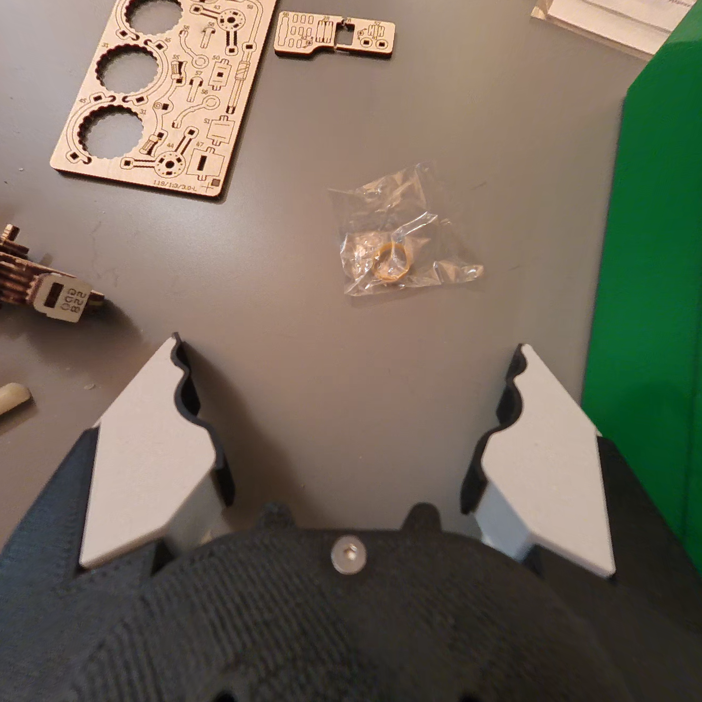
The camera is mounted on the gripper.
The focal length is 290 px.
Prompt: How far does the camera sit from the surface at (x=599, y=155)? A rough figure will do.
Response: Around 16cm.

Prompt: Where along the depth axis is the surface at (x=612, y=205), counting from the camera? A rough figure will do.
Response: 15cm, roughly.

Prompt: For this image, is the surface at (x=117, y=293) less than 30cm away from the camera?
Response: yes

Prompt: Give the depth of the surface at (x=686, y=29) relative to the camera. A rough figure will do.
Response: Somewhere near 13cm.

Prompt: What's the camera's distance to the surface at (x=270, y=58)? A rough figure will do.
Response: It's roughly 17cm from the lens.

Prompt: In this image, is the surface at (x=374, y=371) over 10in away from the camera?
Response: no

